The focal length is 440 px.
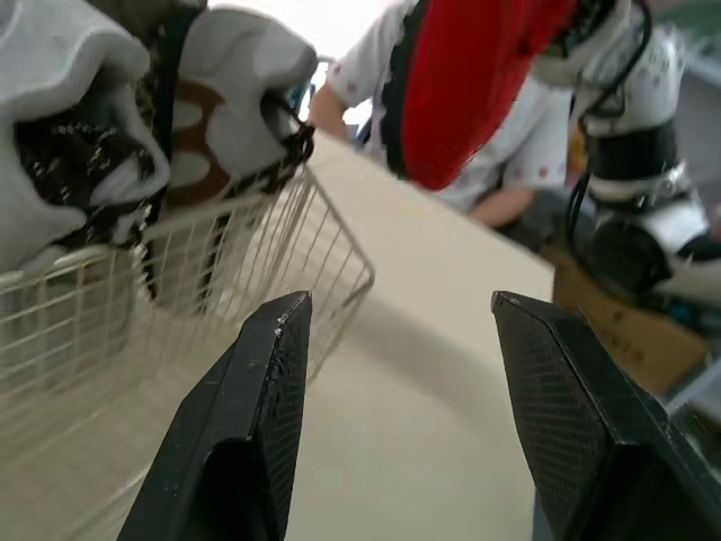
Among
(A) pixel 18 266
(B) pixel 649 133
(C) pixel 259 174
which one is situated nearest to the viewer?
(A) pixel 18 266

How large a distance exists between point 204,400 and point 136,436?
0.231 m

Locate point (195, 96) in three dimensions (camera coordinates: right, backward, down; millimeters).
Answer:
(-76, -199, -78)

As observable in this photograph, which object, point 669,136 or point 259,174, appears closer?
point 259,174

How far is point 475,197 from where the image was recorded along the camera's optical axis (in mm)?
976

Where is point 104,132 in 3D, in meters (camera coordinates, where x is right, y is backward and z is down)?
(-0.081, -0.137, -0.043)

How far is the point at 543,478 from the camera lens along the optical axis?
0.075m

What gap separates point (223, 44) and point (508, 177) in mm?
856

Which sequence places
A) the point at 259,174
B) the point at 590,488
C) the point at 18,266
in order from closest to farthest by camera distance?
the point at 590,488
the point at 18,266
the point at 259,174

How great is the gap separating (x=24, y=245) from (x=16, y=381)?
81 millimetres

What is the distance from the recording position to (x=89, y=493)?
221mm

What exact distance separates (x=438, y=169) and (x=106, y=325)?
6.16 inches

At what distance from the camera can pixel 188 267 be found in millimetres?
230

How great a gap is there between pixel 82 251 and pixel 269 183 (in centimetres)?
9.9

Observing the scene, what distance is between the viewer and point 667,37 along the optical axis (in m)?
0.273

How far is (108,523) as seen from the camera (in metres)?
0.214

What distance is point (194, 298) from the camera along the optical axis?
24.6cm

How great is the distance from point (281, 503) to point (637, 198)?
0.355 m

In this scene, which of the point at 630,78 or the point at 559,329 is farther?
the point at 630,78

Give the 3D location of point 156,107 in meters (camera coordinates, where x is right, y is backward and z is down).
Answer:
(-0.097, -0.206, -0.076)

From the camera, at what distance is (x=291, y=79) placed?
0.675ft

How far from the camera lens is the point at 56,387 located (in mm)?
197

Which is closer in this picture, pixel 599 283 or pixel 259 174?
pixel 259 174
